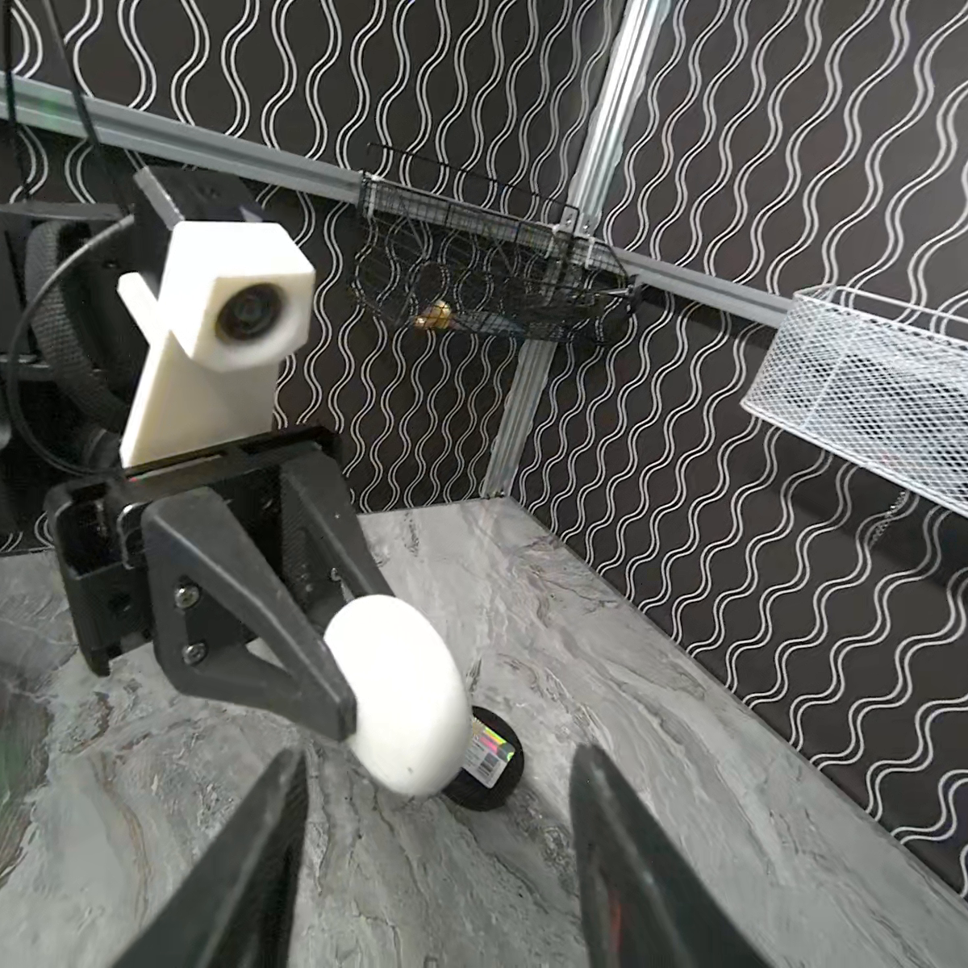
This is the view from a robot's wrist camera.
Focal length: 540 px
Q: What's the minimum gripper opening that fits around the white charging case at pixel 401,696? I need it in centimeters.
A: The white charging case at pixel 401,696: about 2.7 centimeters.
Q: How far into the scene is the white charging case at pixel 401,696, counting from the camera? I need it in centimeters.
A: Depth: 13.4 centimeters.
